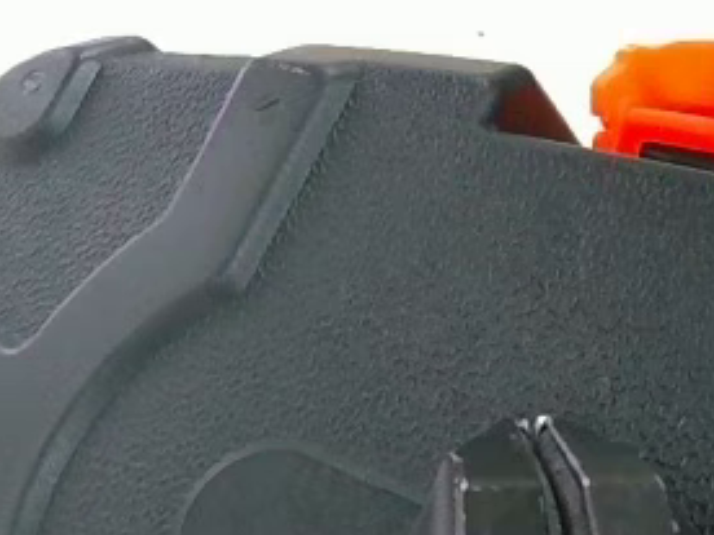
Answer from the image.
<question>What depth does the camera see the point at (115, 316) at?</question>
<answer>Roughly 0.147 m</answer>
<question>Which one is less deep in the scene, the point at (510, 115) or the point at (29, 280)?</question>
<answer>The point at (510, 115)</answer>
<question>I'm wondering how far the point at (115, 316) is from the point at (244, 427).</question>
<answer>Roughly 0.030 m</answer>
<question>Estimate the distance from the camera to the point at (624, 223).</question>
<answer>Roughly 0.115 m</answer>
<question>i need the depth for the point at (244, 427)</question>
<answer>Roughly 0.128 m</answer>
